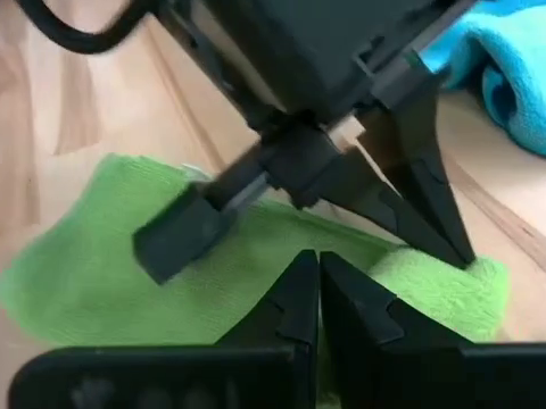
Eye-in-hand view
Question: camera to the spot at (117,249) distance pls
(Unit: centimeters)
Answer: Roughly 17.9 cm.

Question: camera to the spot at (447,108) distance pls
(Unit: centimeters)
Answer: Roughly 22.7 cm.

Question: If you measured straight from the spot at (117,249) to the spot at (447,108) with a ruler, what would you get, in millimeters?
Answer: Roughly 207 mm.

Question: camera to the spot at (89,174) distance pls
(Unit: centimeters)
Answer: Roughly 22.8 cm.

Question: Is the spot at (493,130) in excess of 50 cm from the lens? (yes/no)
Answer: No.

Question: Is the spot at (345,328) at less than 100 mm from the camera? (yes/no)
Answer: Yes.

